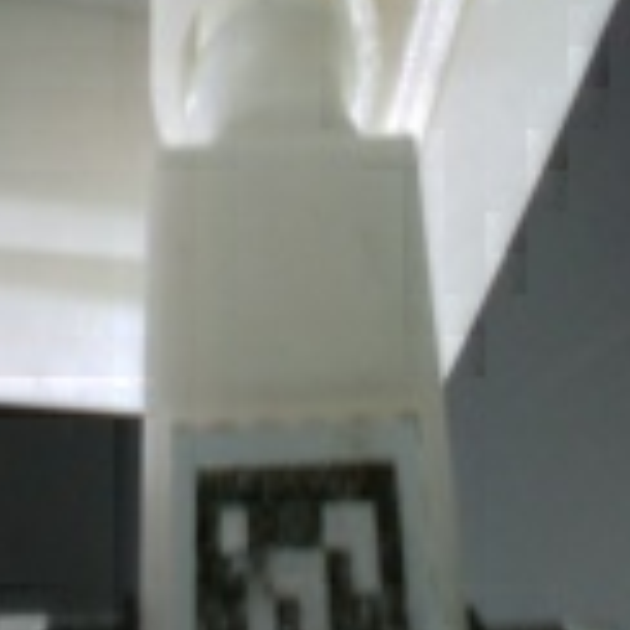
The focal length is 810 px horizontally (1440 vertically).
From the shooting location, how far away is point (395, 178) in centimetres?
8.4

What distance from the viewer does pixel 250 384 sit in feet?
0.253

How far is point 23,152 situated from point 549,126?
0.082m

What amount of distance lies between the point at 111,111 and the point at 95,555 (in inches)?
5.11

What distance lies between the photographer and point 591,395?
22.7 cm

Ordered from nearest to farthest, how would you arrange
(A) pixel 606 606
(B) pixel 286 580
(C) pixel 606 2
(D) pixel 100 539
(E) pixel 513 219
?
(B) pixel 286 580 → (C) pixel 606 2 → (E) pixel 513 219 → (D) pixel 100 539 → (A) pixel 606 606

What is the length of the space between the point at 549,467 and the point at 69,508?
13.8 cm

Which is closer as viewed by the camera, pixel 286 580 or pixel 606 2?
pixel 286 580

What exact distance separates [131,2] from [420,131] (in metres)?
0.052

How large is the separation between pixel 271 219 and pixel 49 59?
67 mm

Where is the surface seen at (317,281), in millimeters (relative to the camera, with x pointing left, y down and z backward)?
(0, -2, -80)

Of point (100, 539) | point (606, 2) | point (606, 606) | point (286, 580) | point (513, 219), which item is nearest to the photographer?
point (286, 580)

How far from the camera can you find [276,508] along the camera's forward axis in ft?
0.246

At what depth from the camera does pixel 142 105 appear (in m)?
0.134

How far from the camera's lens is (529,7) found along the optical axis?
0.117m

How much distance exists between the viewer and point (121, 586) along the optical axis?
25.3cm

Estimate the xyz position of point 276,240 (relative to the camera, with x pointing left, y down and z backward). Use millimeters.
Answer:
(4, -4, -81)

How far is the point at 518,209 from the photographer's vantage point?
0.140 meters

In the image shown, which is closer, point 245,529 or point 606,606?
point 245,529

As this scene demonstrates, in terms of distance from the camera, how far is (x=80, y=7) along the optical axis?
0.451 ft

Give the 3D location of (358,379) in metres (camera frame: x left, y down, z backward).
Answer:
(-0.004, 0.003, -0.079)

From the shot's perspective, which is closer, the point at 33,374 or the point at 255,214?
the point at 255,214
